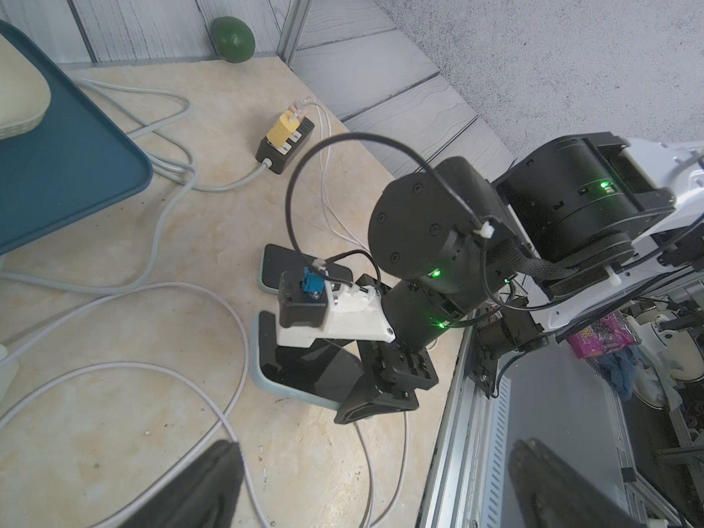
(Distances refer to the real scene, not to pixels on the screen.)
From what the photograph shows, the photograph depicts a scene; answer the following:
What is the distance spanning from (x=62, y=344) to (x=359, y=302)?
264 mm

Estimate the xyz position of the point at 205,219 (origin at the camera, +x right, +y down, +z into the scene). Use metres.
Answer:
(-0.191, -0.054, 0.402)

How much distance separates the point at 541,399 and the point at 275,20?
946mm

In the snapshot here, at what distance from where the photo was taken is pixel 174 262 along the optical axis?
0.353 m

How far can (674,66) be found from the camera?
1.701 feet

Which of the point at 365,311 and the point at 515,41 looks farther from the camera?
the point at 515,41

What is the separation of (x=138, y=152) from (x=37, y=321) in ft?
0.622

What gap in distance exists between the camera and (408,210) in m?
0.156

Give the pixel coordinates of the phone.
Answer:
(301, 365)

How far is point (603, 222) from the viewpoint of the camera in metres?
0.158

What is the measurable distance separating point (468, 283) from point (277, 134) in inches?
16.40

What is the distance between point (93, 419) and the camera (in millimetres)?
255

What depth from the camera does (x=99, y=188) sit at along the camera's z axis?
1.076 ft

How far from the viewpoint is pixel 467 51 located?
2.119 ft

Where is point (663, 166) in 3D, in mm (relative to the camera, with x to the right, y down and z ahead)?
(193, -57, 175)

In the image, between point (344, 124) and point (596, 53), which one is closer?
point (596, 53)

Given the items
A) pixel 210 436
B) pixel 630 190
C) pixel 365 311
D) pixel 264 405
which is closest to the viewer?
pixel 630 190

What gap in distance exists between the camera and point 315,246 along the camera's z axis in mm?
481
